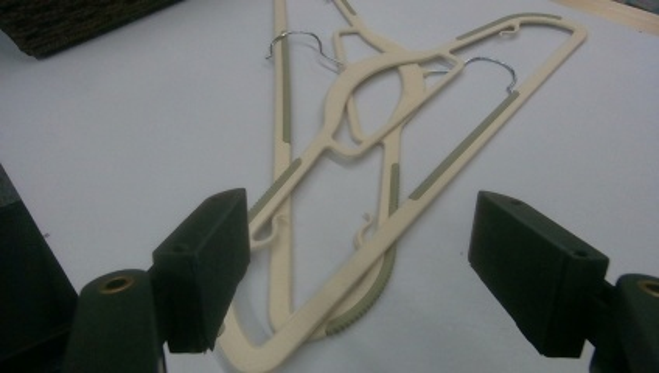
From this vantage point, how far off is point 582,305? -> approx. 69 millimeters
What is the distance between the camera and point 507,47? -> approx. 320 millimeters
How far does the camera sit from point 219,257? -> approx. 77 millimeters
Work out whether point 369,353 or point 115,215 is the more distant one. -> point 115,215
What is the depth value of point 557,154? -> approx. 242 millimeters
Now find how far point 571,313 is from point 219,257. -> approx. 76 millimeters
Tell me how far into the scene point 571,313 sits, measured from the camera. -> approx. 69 millimeters
